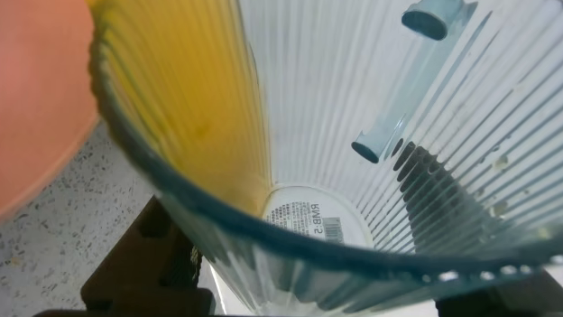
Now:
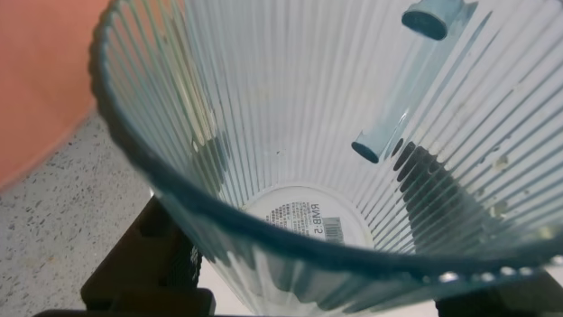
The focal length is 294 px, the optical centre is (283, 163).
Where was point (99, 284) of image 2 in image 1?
on the gripper
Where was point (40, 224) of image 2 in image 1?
[87, 247]
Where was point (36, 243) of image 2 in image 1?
[87, 265]
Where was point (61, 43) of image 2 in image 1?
[56, 67]
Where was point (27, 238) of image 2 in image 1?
[78, 262]
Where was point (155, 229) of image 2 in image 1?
on the gripper
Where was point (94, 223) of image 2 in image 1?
hidden
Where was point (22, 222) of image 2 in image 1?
[71, 247]
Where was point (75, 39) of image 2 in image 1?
[68, 60]
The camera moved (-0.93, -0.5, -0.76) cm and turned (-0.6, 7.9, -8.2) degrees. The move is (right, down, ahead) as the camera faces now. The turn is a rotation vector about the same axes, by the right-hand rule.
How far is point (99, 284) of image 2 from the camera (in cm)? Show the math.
Same point in image 1: it moves with the camera, so can't triangulate
Estimated depth ≈ 6.4 cm
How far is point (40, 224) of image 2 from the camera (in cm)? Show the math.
Same point in image 1: (87, 247)
Lens distortion: small
Corrected for the turn = (87, 247) rotated by (0.6, -7.9, 8.2) degrees = (11, 218)
Shift in x = 11 - 40 = -29 px
Pixels from centre = 11 - 283 = -272 px
Depth = (focal length × move right - pixels from centre × move ahead) / shift = (294 × (-0.93) - (-272) × (-0.76)) / (-29) = (-273.42 - 206.72) / (-29) = -480.14 / (-29) = 16.6 cm
